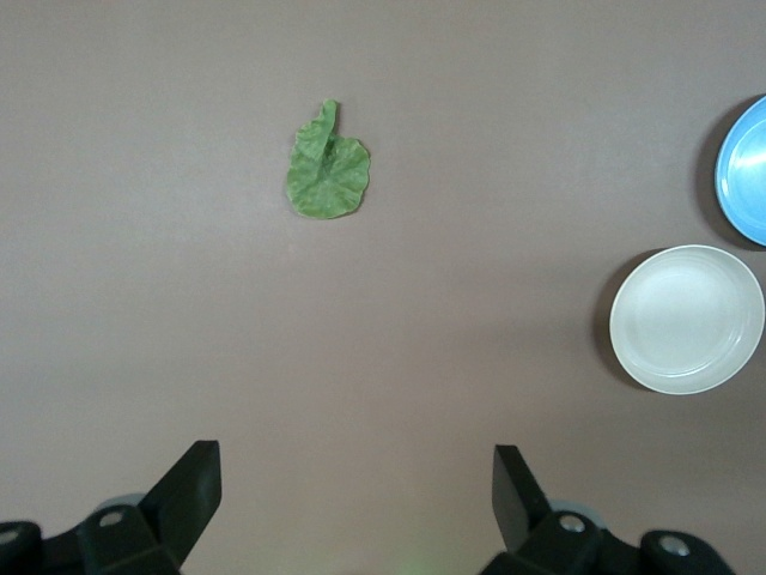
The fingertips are 46.1cm off the table.
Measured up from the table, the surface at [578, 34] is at 0.0cm.
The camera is 61.4cm above the table.
